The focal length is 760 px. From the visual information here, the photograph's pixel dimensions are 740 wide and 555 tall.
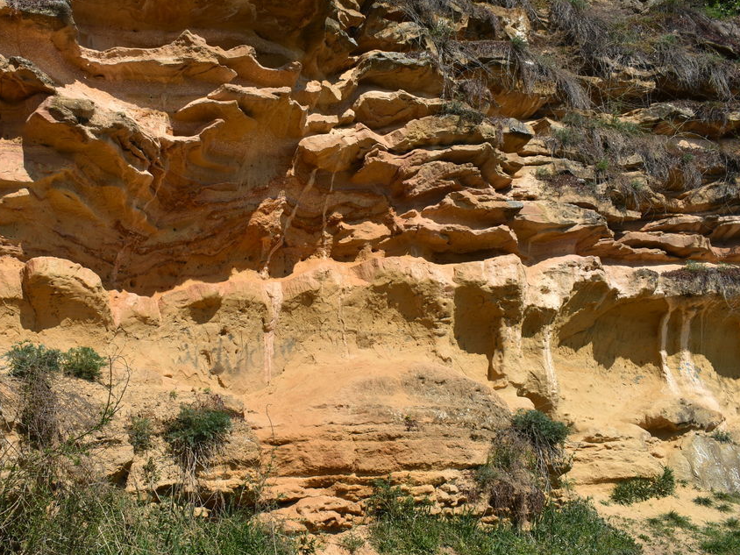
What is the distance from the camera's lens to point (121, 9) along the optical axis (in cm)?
736

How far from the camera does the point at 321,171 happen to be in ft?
27.3

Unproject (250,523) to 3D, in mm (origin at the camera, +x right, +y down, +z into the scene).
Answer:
(-935, 1917, 5873)

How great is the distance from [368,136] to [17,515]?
543 cm

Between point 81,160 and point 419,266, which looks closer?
point 81,160

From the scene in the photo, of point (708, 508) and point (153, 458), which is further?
point (708, 508)

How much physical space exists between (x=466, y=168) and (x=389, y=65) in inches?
58.1

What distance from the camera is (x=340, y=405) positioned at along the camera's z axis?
6.73 metres

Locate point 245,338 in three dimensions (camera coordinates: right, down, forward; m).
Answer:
(-1.25, 0.62, 7.56)

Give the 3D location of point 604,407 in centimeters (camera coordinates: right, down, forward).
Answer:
(287, 160, 969)

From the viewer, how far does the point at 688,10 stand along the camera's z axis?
44.4 feet

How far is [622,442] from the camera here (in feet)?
29.8

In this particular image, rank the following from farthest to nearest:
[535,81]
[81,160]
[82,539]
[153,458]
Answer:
[535,81] → [81,160] → [153,458] → [82,539]

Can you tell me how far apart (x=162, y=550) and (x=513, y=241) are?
5.32 m

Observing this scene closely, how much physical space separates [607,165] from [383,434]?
5.52 m

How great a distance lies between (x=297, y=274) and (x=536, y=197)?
128 inches

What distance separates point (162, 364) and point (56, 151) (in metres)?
2.23

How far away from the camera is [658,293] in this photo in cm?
1018

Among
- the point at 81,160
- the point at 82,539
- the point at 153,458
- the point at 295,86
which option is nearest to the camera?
the point at 82,539

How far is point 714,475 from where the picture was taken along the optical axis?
9761 mm

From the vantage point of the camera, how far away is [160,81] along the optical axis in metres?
7.39

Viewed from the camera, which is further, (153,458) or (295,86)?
(295,86)

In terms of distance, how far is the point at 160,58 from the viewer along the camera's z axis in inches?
287
